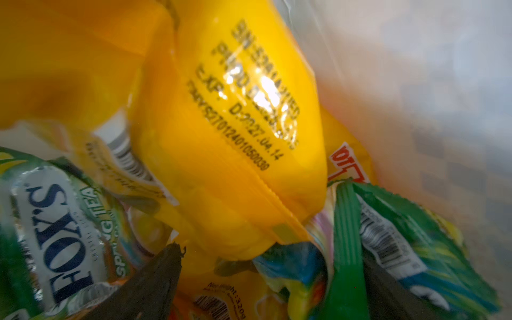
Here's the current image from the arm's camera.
Up or down from the gripper's aim in the wrist cam: how far to the orange-yellow packet at (x=227, y=144) in inches?
Answer: Up by 2.6 inches.
Estimate depth: the orange-yellow packet at (x=227, y=144). I need it in inches.
Answer: 2.1 inches.
